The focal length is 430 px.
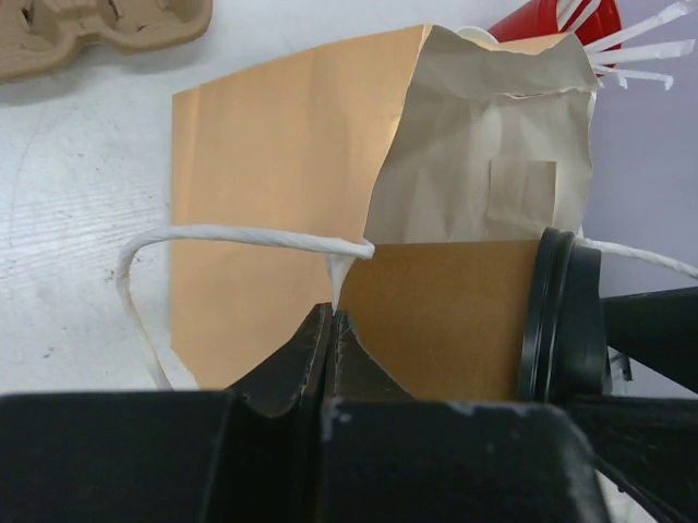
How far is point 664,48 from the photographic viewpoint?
1.341ft

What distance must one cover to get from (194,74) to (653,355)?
0.422m

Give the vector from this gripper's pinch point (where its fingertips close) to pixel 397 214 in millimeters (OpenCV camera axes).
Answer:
(35, -48, 108)

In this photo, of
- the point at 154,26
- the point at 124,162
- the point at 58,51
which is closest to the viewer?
the point at 58,51

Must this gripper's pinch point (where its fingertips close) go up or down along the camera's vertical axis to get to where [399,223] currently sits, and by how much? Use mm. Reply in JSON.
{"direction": "up", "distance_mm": 43}

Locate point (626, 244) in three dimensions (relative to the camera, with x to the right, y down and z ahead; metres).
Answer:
(0.424, -0.033, 0.643)

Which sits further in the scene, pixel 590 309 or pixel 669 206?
pixel 669 206

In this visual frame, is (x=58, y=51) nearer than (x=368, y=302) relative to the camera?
No

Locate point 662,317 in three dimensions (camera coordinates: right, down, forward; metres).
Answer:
(0.129, 0.021, 0.173)

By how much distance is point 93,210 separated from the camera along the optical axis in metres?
0.372

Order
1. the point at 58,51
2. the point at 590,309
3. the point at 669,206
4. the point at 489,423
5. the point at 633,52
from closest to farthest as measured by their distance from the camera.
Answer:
the point at 489,423, the point at 590,309, the point at 58,51, the point at 633,52, the point at 669,206

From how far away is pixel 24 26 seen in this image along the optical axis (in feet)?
1.102

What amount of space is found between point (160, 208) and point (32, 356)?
16.3 cm

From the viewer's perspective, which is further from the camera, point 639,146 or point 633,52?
point 639,146

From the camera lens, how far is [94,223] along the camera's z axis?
1.222ft

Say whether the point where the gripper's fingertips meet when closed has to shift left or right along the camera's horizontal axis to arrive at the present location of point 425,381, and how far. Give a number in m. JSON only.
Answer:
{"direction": "right", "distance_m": 0.032}

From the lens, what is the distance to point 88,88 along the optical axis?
0.370 m

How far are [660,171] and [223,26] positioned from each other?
58.2 centimetres

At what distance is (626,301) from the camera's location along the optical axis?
0.589ft

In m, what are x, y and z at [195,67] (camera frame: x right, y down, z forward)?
(-0.145, -0.192, 0.409)

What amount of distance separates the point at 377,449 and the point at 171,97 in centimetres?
43.9

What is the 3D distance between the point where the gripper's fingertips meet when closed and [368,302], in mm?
27

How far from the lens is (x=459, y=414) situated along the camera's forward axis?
3.2cm

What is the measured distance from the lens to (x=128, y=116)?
383mm

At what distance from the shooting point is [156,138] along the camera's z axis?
0.393m
